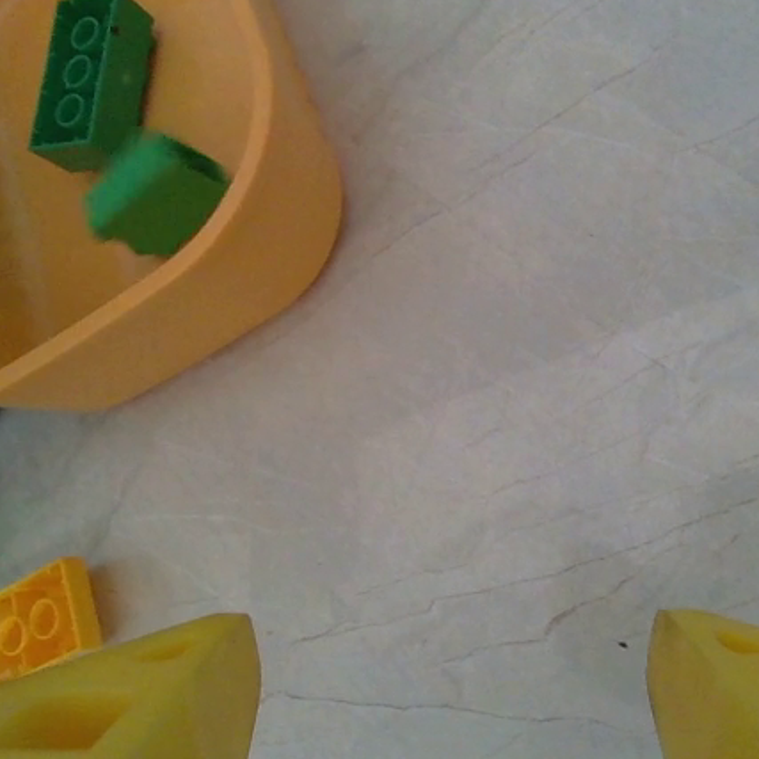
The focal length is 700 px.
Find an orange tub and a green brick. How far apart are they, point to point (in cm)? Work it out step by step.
Orange tub: at (7, 310), depth: about 26.8 cm
Green brick: at (89, 102), depth: about 25.8 cm
Difference across the image: about 8.5 cm
Depth difference = 26.8 - 25.8 = 1.0 cm
Distance = sqrt(difference across the image^2 + depth difference^2) = sqrt(8.5^2 + 1.0^2) = 8.6 cm
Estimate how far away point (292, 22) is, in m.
0.26
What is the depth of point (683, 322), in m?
0.19
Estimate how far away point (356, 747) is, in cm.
20.6
